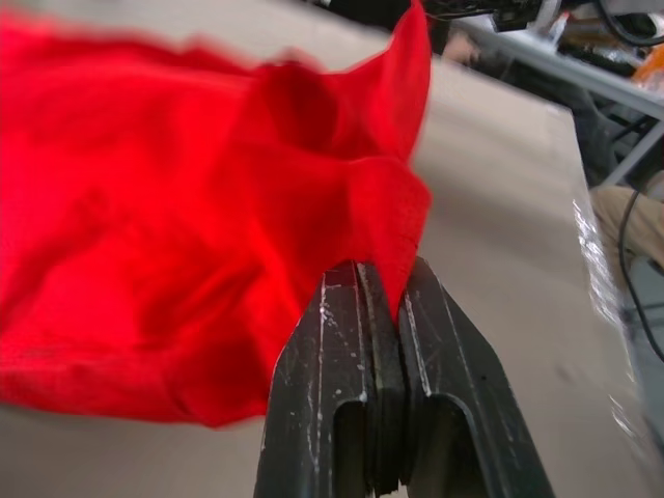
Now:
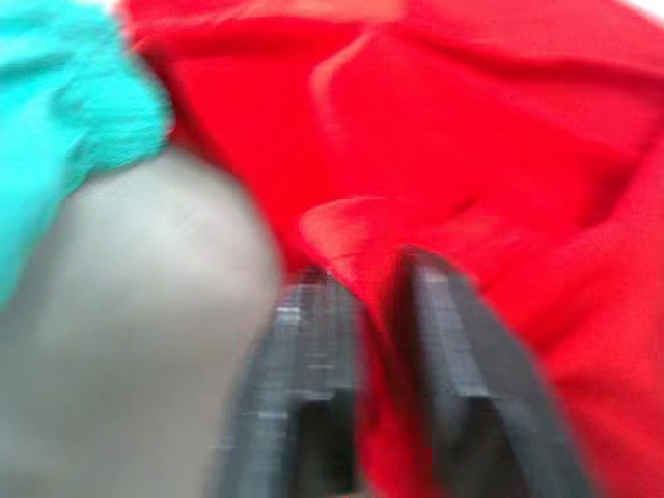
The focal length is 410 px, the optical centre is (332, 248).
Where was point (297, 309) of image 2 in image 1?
moved
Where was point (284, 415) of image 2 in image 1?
moved
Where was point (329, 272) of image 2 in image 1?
moved
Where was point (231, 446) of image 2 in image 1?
on the gripper
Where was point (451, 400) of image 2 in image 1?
moved
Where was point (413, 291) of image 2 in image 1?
moved
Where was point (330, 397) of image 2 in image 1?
moved
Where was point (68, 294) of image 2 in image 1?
out of view
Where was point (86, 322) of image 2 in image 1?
out of view
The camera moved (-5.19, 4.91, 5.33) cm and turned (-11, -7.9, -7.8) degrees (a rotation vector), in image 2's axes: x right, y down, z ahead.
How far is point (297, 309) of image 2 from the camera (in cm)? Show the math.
Same point in image 1: it moved, so can't triangulate
Estimated depth ≈ 6.9 cm
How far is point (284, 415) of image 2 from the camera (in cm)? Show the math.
Same point in image 1: it moved, so can't triangulate
Estimated depth ≈ 5.6 cm
